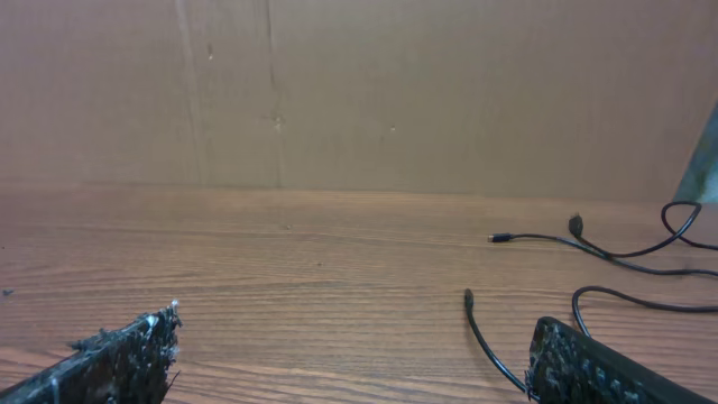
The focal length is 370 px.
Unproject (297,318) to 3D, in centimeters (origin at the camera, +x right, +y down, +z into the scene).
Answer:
(-5.8, 11.7, 36.0)

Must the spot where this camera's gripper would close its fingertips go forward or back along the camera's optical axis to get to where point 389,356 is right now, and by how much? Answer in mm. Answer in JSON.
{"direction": "forward", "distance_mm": 222}

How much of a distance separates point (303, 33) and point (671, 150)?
23.92 inches

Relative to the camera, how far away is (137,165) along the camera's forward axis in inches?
26.14

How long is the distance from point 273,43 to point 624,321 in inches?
22.55

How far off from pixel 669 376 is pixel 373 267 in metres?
0.284

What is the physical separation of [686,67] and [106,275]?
827 mm

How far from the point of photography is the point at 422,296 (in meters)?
0.388

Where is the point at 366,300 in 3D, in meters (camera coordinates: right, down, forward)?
(0.011, 0.106, 0.385)

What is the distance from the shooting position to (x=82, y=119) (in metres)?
0.638

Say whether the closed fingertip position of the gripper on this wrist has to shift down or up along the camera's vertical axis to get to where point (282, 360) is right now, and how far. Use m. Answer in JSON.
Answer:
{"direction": "down", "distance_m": 0.104}

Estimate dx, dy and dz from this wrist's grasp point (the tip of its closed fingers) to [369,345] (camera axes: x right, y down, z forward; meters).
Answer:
(0.013, 0.096, 0.234)

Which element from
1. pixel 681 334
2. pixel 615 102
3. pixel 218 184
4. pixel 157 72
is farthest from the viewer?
pixel 218 184

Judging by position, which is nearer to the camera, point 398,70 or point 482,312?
point 482,312

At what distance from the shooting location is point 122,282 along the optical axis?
0.410 meters

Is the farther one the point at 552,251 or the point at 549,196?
the point at 549,196

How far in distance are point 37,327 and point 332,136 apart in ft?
1.446

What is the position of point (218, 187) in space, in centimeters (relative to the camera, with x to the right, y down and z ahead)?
(-24.9, -2.2, 65.8)

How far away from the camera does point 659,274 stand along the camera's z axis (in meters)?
0.424

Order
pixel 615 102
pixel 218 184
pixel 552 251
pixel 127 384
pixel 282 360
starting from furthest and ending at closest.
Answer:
pixel 218 184 → pixel 615 102 → pixel 552 251 → pixel 282 360 → pixel 127 384

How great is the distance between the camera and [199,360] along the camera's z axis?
0.312m

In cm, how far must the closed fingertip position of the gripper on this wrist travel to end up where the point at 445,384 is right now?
23.9

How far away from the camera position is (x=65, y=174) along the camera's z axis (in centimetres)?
68.4

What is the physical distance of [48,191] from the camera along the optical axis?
25.28 inches

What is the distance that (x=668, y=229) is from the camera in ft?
1.706

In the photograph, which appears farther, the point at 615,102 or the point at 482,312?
the point at 615,102

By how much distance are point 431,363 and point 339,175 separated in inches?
15.20
